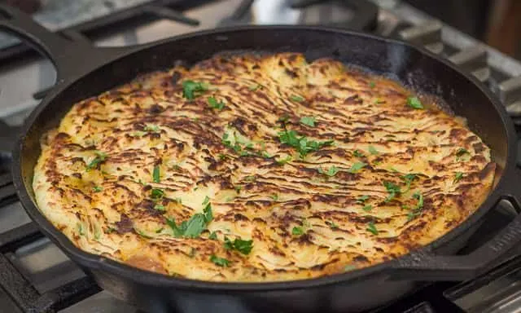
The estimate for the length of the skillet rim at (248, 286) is 11 inches.
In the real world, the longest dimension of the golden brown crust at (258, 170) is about 12 inches.
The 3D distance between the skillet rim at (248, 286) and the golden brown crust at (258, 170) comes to 6 inches.
